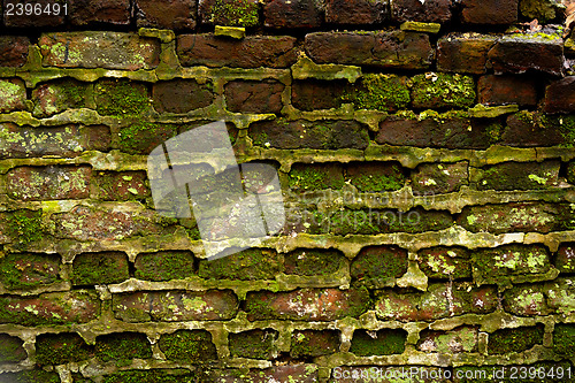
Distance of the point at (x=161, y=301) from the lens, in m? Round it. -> 0.82
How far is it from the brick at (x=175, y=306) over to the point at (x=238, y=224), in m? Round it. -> 0.17
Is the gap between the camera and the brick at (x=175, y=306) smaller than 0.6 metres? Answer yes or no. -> no
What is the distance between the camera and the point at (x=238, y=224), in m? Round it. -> 0.82
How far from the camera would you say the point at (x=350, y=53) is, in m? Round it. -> 0.80
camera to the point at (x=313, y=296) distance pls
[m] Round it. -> 0.83
